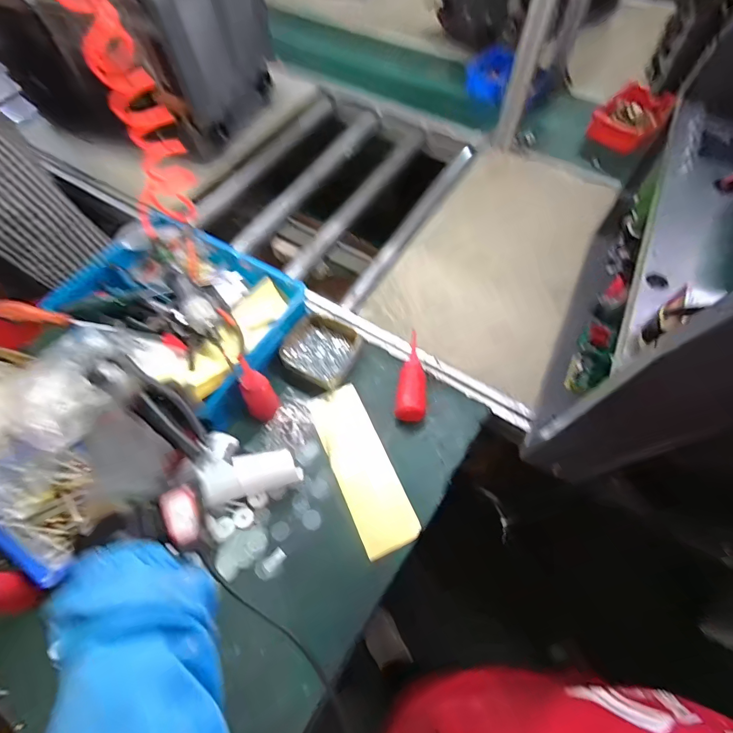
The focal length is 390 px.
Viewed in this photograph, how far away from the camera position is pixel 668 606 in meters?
1.107

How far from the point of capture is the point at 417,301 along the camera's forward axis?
782 mm

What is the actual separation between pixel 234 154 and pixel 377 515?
0.903 m

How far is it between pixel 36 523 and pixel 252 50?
1030 millimetres

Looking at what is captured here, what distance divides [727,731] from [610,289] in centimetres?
62.6

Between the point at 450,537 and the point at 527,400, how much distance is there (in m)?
0.905

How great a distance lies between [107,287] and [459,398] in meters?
0.660

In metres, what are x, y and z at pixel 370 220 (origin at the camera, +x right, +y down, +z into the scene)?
(0.016, -0.496, 1.339)

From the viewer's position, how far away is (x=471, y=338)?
75.0cm

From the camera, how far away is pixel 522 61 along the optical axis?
804mm

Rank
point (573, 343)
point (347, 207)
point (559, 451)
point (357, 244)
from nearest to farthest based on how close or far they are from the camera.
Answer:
point (559, 451) → point (573, 343) → point (347, 207) → point (357, 244)

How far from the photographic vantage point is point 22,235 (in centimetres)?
81.1

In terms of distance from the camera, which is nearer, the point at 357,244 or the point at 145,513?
the point at 145,513

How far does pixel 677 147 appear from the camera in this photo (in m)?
0.553

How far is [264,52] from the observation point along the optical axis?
3.153 ft

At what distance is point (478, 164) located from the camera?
3.065ft

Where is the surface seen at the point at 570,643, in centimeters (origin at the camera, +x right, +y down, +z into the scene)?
(64.3, 87.0, 122.1)

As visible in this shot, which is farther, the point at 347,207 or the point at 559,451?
the point at 347,207

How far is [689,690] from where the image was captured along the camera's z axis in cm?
107.5

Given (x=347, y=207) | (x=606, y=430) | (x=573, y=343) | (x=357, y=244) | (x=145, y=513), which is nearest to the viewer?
(x=145, y=513)

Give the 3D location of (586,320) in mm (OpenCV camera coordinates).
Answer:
(400, -84, 708)

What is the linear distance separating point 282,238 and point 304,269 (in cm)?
37.2

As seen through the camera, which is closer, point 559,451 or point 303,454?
point 559,451
